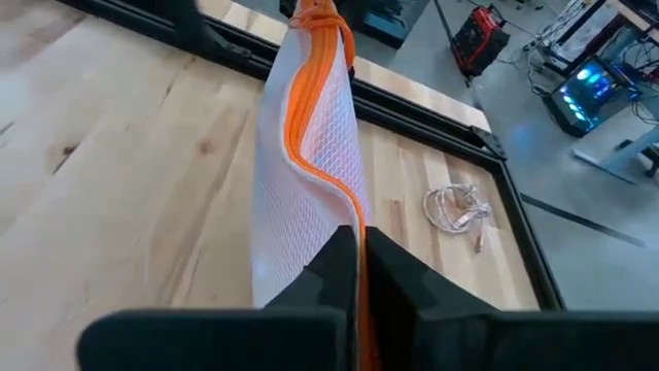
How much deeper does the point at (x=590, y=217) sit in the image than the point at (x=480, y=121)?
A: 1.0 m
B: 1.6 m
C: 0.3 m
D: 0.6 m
B
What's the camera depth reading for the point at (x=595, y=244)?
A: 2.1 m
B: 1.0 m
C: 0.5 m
A
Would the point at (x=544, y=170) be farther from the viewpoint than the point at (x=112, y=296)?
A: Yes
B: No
A
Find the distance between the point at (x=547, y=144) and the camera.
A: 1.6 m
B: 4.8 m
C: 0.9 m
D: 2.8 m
D
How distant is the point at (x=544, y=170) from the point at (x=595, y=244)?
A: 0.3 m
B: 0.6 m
B
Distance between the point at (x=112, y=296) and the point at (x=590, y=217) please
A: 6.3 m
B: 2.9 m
B
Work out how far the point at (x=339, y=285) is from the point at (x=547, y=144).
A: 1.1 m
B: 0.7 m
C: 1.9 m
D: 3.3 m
D
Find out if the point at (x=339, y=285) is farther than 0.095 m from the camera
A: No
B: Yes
A
